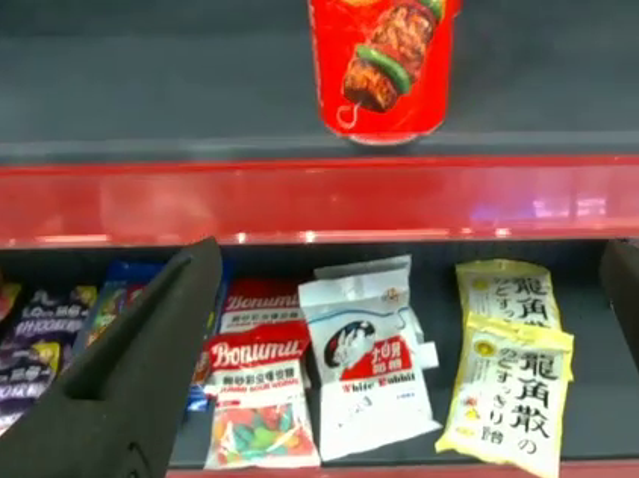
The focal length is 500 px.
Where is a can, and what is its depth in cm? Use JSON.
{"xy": [380, 38], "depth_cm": 20.3}
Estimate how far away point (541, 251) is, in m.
0.734
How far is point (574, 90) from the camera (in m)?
0.271
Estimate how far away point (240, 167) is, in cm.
23.9
